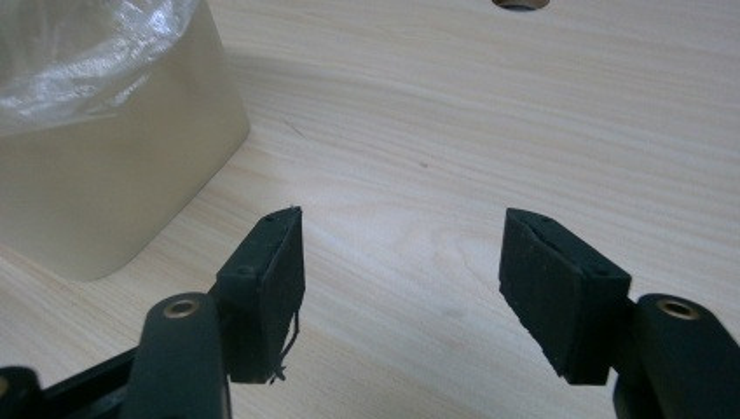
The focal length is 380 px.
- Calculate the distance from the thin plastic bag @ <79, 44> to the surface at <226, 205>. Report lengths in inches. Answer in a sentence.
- A straight line from the thin plastic bag @ <79, 44> to the surface at <226, 205> would be 4.0 inches long.
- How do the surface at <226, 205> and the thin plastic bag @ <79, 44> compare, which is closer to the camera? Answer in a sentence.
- Looking at the surface at <226, 205> and the thin plastic bag @ <79, 44>, the camera sits closer to the thin plastic bag @ <79, 44>.
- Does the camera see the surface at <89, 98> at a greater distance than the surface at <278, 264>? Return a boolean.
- True
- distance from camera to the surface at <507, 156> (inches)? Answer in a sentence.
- Looking through the camera, the surface at <507, 156> is about 8.7 inches away.
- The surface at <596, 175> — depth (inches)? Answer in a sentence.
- The depth of the surface at <596, 175> is 8.2 inches.
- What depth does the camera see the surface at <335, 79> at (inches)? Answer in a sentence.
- Judging by eye, the surface at <335, 79> is 11.0 inches from the camera.
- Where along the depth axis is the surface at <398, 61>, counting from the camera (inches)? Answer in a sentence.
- Relative to the camera, the surface at <398, 61> sits at a depth of 11.2 inches.
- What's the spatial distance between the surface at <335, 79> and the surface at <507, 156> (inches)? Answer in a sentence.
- Measured in 3D, the distance from the surface at <335, 79> to the surface at <507, 156> is 5.3 inches.
